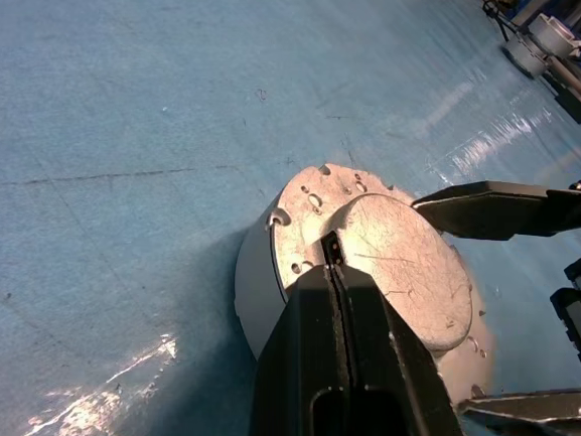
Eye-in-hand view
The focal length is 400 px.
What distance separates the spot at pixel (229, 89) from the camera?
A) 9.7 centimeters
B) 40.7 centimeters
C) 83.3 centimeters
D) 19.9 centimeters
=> D
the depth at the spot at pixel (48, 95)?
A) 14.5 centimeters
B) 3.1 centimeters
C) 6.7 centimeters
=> A
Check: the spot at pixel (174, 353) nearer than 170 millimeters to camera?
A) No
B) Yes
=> B
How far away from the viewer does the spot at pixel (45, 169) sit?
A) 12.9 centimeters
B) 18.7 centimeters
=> A
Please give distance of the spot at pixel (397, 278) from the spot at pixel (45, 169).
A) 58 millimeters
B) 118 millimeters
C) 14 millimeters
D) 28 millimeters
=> B
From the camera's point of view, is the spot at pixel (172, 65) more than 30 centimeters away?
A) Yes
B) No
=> B
